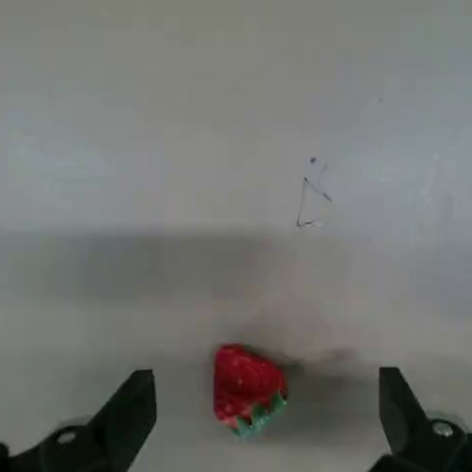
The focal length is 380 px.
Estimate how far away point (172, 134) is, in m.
0.167
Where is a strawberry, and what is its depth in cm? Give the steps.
Pixel: (248, 386)
Opposite edges: (250, 349), (250, 431)
Size in pixels = 431 - 349 = 82 px
True size: about 3.2 cm
Distance = focal length * true size / size in pixels = 380 * 3.2 / 82 = 14.8 cm
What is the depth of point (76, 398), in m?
0.173
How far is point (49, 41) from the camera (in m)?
0.166
